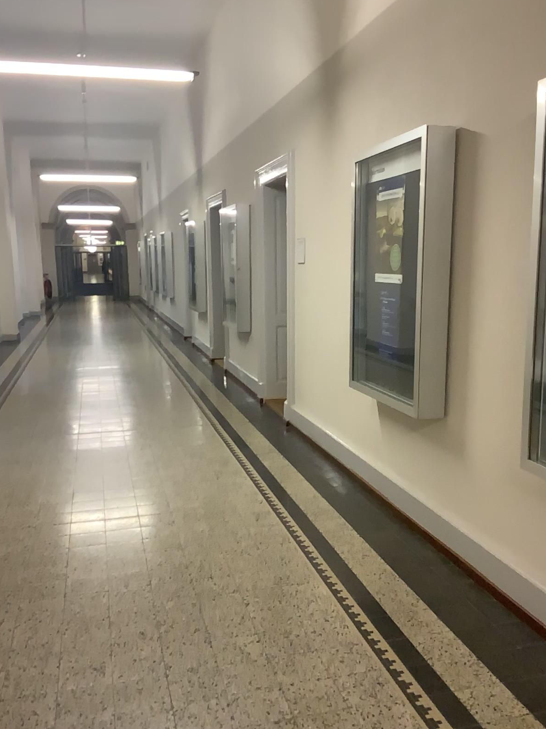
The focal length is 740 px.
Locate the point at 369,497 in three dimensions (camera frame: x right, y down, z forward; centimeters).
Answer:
(65, 88, 488)

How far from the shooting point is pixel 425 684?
2.68 m

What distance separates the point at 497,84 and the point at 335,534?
2439 mm

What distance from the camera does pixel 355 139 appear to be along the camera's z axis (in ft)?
15.9

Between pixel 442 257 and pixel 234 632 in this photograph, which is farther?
pixel 442 257

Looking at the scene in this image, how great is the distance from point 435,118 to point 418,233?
586 mm

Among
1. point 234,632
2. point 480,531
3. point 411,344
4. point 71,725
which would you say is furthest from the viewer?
point 411,344

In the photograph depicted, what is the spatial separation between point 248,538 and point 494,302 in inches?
73.4

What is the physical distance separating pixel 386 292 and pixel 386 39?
61.2 inches

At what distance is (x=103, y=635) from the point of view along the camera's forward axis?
3068 mm

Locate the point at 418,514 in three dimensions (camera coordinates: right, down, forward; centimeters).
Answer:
(85, 87, 426)

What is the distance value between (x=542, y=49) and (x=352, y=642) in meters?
2.51

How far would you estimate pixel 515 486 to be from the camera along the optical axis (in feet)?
10.8

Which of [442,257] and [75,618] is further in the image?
[442,257]

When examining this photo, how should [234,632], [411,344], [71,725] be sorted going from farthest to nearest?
1. [411,344]
2. [234,632]
3. [71,725]

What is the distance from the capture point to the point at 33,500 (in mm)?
4774

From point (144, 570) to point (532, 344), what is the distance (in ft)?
7.10

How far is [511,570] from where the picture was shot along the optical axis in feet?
10.7

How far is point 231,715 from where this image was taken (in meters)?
2.53

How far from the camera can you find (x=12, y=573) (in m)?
3.69

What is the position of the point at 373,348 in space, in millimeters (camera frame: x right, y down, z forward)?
(625, -103, 4569)

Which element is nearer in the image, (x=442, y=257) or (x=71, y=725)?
(x=71, y=725)

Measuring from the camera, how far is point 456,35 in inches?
143
